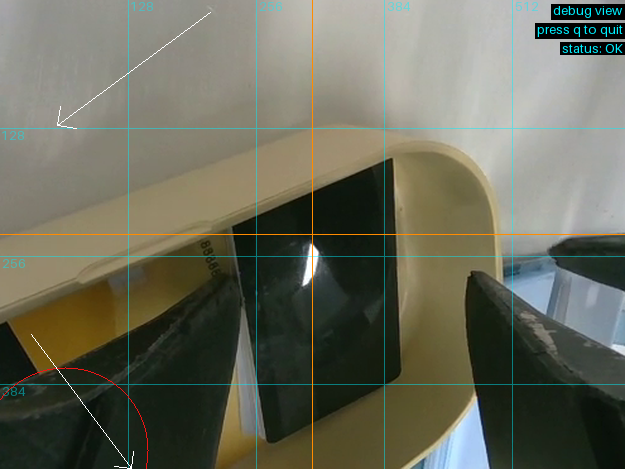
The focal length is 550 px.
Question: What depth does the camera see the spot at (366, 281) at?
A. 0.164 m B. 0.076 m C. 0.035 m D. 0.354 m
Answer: A.

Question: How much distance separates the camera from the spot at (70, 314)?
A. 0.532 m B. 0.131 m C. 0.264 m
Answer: B.

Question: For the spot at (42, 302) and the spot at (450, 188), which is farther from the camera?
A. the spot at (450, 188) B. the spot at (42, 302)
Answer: A.

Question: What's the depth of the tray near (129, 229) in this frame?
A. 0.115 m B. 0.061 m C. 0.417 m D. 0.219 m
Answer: A.

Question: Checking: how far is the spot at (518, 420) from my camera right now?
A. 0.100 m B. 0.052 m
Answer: A.

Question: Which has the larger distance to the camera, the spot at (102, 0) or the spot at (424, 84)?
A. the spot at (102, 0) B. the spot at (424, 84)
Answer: B.

